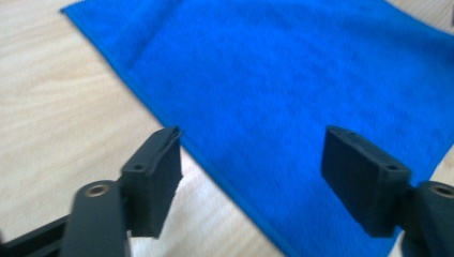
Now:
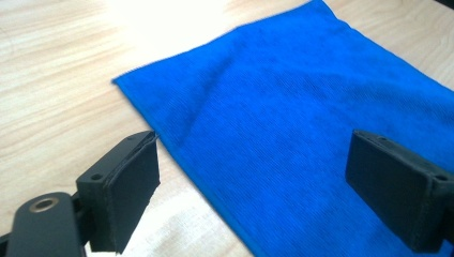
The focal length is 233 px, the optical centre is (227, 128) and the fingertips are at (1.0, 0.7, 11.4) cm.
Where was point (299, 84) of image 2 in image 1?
[261, 13]
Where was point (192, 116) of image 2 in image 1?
[144, 41]
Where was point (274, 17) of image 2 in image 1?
out of view
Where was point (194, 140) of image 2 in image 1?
[145, 64]
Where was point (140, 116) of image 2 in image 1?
[90, 42]
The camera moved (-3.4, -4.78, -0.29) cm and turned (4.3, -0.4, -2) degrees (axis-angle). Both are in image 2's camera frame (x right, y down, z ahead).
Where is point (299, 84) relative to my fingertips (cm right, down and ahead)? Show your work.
In image 1: (261, 13)
Lens distortion: small
Corrected for the turn = (261, 13) rotated by (-4.3, 0.4, 2) degrees = (265, 35)
Parallax in y = 35 − 84 = -49 px
Pixels from centre = 35 − 128 = -93 px
Depth = (focal length × move down − pixels from centre × move ahead) ÷ parallax = (233 × (-4.78) − (-93) × (-0.29)) ÷ (-49) = (-1113.74 − 26.97) ÷ (-49) = -1140.71 ÷ (-49) = 23.3 cm
Right of the camera = (x − centre x) × depth ÷ focal length = (299 − 227) × 23.3 ÷ 233 = 7.2 cm
Down from the camera = (y − centre y) × depth ÷ focal length = (84 − 128) × 23.3 ÷ 233 = -4.4 cm
Offset = (right, down, depth) − fingertips = (7.2, -4.4, 23.3) − (1.0, 0.7, 11.4) = (6.2, -5.1, 11.9) cm
Between the fingers? no
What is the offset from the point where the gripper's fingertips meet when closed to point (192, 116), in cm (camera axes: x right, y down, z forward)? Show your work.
In image 1: (144, 41)
Lens distortion: small
Corrected for the turn = (144, 41) rotated by (-4.3, 0.4, 2) degrees = (151, 58)
Parallax in y = 58 − 116 = -58 px
Pixels from centre = 58 − 128 = -70 px
Depth = (focal length × move down − pixels from centre × move ahead) ÷ parallax = (233 × (-4.78) − (-70) × (-0.29)) ÷ (-58) = (-1113.74 − 20.3) ÷ (-58) = -1134.04 ÷ (-58) = 19.6 cm
Right of the camera = (x − centre x) × depth ÷ focal length = (192 − 227) × 19.6 ÷ 233 = -2.9 cm
Down from the camera = (y − centre y) × depth ÷ focal length = (116 − 128) × 19.6 ÷ 233 = -1.0 cm
Offset = (right, down, depth) − fingertips = (-2.9, -1.0, 19.6) − (1.0, 0.7, 11.4) = (-3.9, -1.7, 8.2) cm
Between the fingers? no
